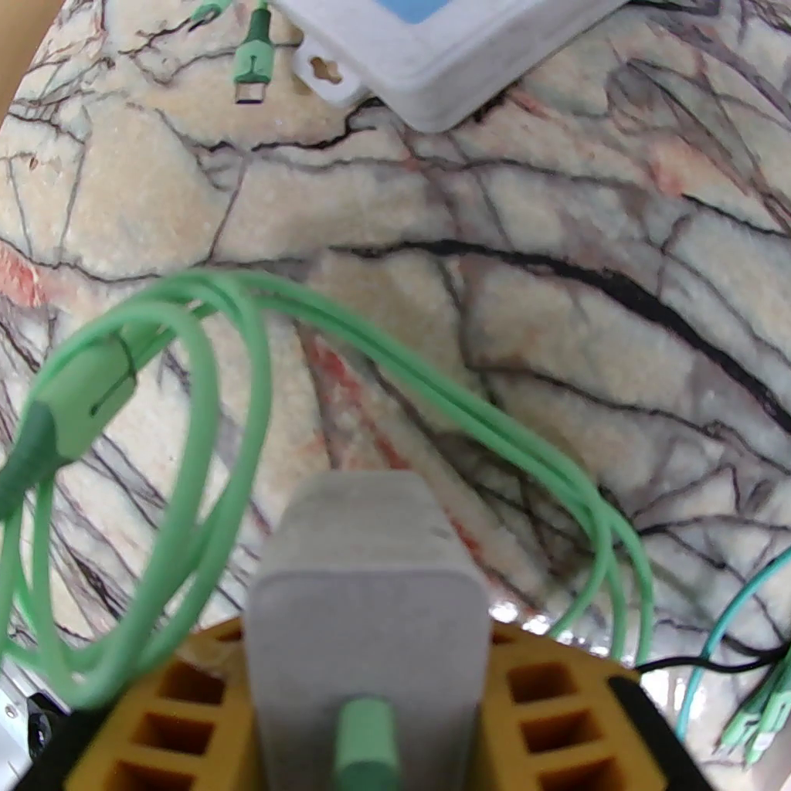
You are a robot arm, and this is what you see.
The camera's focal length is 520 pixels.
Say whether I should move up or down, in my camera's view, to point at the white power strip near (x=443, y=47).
Up
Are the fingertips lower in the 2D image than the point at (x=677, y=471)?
Yes
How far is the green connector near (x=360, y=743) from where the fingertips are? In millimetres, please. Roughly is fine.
44 mm
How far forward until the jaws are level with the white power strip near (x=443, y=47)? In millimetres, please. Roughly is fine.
50 mm
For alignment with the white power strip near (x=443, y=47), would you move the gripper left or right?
Right
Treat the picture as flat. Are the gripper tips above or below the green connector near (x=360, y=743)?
Above
